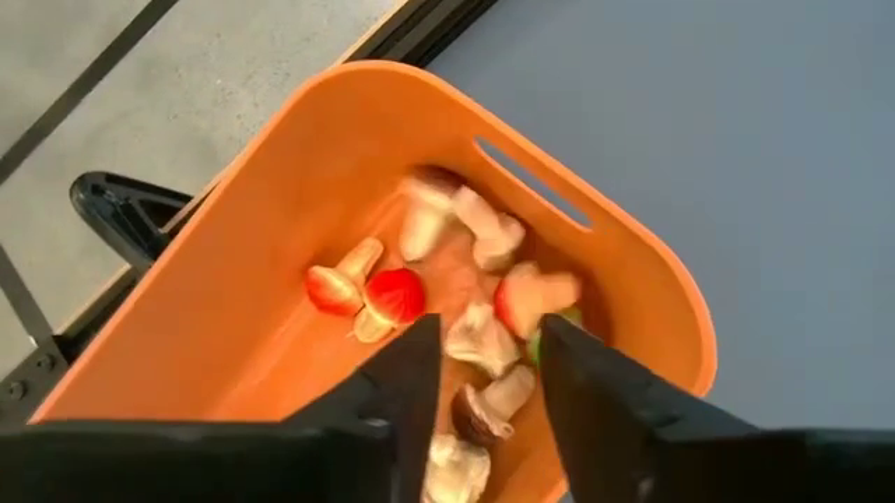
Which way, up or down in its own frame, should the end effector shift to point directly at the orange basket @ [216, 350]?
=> down
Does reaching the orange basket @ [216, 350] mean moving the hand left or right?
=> left
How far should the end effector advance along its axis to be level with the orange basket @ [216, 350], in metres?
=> roughly 0.065 metres
